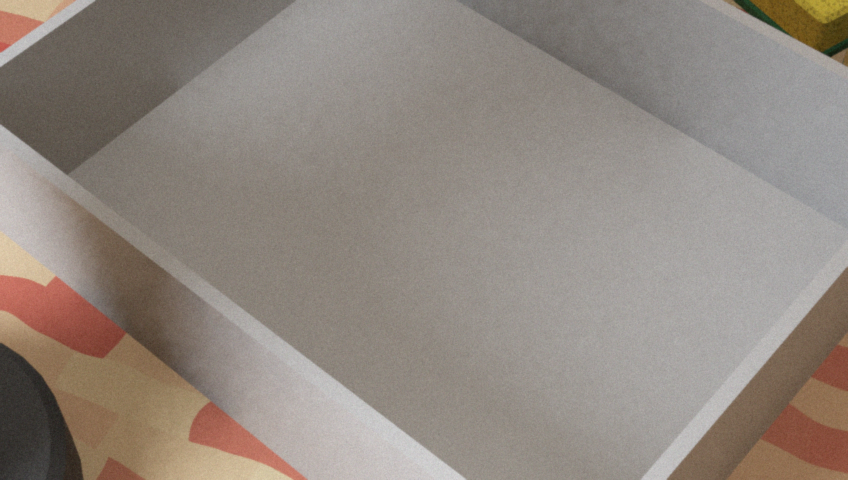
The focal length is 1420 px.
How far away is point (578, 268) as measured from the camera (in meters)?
0.521

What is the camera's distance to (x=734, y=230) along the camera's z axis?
1.739 feet

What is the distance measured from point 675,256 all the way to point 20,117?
0.244m

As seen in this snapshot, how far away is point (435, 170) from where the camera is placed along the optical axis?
550mm

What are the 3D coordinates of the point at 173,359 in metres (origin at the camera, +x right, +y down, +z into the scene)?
(-0.087, 0.041, 0.492)

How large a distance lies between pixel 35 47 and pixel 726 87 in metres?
0.250

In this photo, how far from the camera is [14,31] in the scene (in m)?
0.604

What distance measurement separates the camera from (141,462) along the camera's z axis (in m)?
0.479

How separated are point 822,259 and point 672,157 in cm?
7.0

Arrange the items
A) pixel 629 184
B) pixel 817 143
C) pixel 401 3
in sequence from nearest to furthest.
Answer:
pixel 817 143, pixel 629 184, pixel 401 3

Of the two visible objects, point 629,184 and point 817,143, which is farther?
point 629,184

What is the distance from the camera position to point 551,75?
58.0 cm

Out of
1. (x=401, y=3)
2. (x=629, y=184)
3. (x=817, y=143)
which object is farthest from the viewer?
(x=401, y=3)

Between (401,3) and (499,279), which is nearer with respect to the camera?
(499,279)

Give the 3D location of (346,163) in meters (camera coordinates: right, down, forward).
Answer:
(-0.030, -0.030, 0.553)

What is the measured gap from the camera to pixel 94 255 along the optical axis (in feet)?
1.569

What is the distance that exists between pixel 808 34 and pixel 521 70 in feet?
0.382

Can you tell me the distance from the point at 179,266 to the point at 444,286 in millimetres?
114

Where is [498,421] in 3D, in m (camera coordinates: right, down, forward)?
(0.025, 0.062, 0.482)

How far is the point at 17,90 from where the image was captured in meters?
0.505

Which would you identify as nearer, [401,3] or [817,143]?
[817,143]

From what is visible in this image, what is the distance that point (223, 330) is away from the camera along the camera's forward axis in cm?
43.7

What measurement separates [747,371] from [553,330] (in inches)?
4.07
